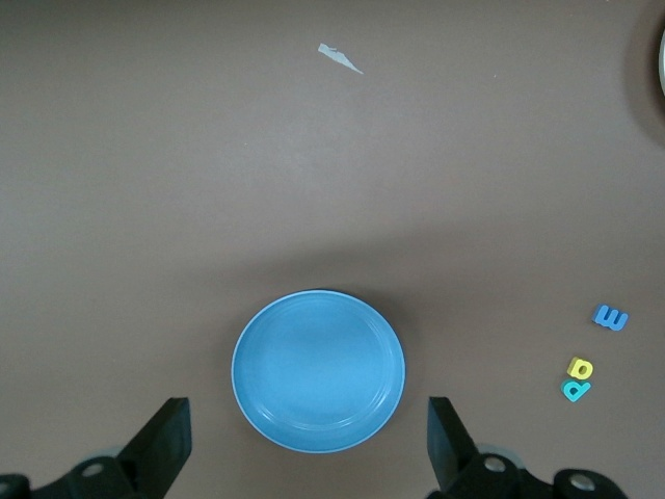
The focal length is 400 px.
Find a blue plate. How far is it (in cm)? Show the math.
Location: (317, 369)
Edges: (232, 371), (404, 371)
Apparent size = 404 - 232 = 172 px
Actual size ≈ 19.6 cm
Distance from the camera = focal length * actual size / apparent size = 400 * 19.6 / 172 = 45.6 cm
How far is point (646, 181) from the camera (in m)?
0.463
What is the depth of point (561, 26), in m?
0.435
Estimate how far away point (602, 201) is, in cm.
46.5
